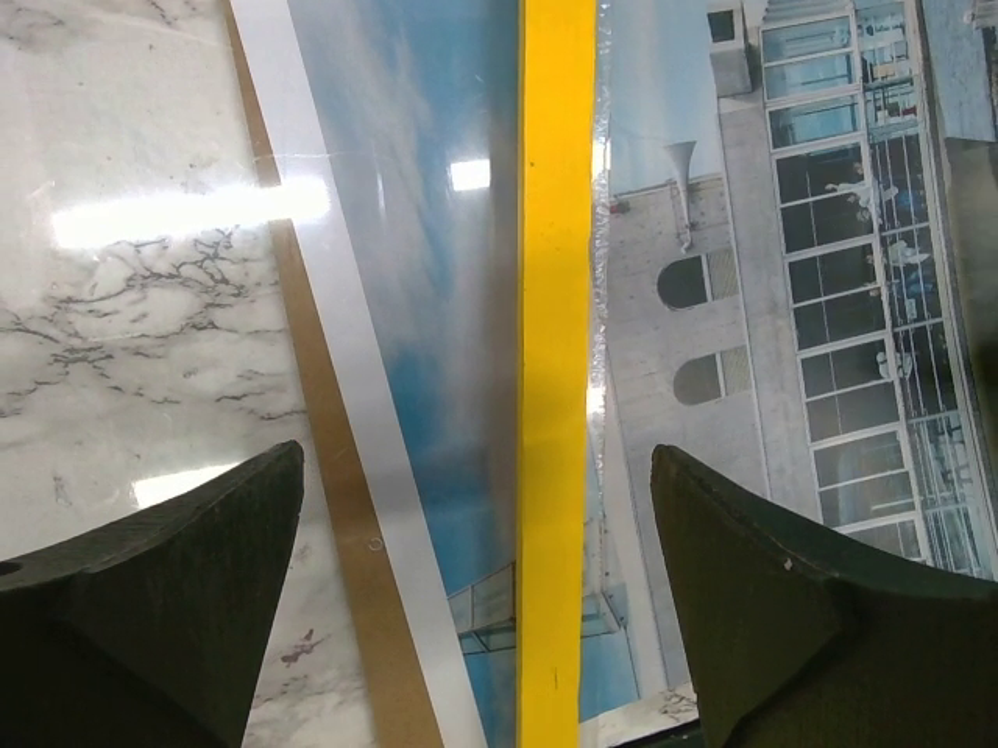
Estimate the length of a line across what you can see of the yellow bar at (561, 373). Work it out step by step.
Actual size ≈ 2.0 cm
Opposite edges: (522, 373), (587, 374)
Size in the image = sqrt((587 - 522)^2 + (374 - 373)^2) = 65 px
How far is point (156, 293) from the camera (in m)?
0.173
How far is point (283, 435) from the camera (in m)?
0.189
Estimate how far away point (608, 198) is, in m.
0.198
